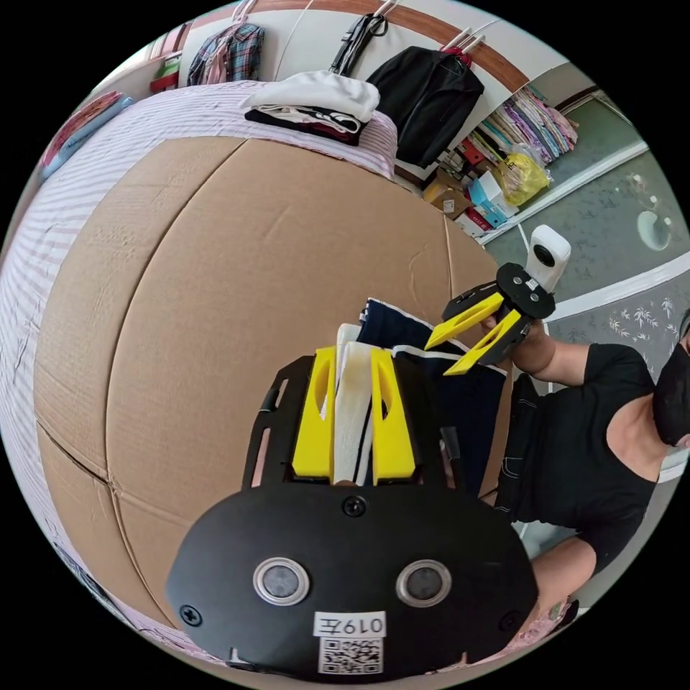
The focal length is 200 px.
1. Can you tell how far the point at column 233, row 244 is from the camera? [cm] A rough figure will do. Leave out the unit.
28
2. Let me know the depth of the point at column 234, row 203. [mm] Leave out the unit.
288
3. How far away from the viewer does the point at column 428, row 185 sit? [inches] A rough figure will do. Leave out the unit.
70
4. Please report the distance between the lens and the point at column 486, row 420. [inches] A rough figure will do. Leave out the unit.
15
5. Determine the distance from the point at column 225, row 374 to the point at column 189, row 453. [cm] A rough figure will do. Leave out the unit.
13
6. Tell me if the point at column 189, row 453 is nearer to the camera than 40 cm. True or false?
true
